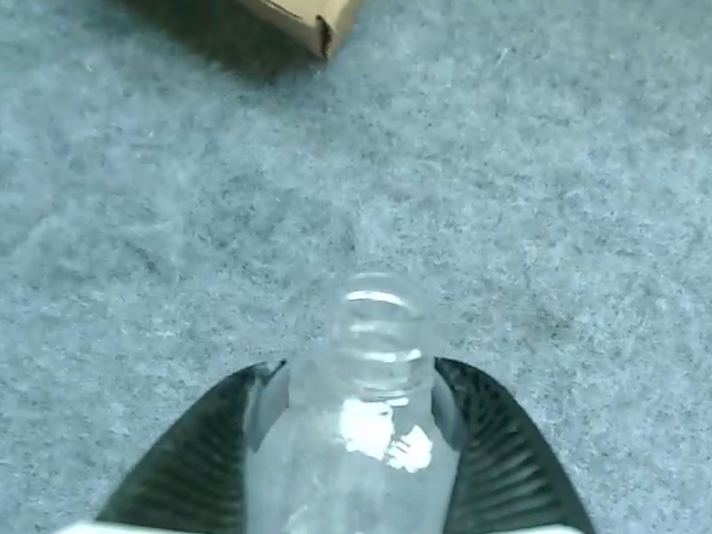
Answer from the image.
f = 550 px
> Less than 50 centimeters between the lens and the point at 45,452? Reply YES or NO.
YES
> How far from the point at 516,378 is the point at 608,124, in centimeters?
approx. 11.0 centimeters
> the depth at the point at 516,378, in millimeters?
approx. 226 millimeters
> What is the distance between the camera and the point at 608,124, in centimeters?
approx. 22.0 centimeters
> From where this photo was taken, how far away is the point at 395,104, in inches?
approx. 8.5 inches
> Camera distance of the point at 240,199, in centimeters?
approx. 21.7 centimeters
